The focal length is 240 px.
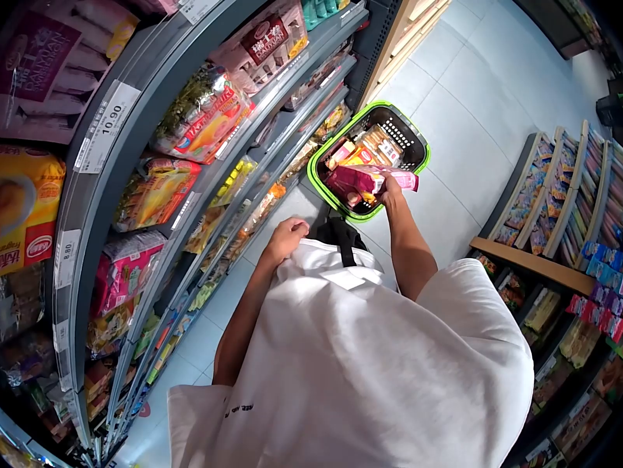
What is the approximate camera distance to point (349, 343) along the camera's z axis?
0.746 ft

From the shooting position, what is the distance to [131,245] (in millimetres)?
364

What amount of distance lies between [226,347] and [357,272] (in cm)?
27.0

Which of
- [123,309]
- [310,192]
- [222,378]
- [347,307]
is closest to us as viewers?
[347,307]

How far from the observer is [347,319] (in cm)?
27.0

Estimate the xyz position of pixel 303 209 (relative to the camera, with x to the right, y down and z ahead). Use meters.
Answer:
(-0.048, -0.149, 1.456)

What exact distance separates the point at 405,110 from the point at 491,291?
146.7 centimetres

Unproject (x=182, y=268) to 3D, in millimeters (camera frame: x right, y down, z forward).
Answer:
(-461, 122, 766)

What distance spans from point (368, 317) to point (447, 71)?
173.8 centimetres

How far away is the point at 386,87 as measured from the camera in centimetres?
128.9

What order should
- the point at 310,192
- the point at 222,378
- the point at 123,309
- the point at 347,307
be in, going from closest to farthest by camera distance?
1. the point at 347,307
2. the point at 222,378
3. the point at 123,309
4. the point at 310,192

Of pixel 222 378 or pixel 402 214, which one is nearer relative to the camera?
pixel 222 378

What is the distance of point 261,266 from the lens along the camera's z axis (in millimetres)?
446

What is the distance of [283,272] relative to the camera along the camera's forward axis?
436mm

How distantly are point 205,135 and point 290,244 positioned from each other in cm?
26.3

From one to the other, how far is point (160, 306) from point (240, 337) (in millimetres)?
674

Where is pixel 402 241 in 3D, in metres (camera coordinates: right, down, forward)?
(0.192, 0.015, 0.480)

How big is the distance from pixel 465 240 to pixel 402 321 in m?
1.556

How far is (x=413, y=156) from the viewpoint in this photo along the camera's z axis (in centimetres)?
110.9

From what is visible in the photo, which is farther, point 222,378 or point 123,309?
point 123,309

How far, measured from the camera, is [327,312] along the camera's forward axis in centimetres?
28.5

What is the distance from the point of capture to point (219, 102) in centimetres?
30.8

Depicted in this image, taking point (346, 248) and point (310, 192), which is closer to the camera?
point (346, 248)
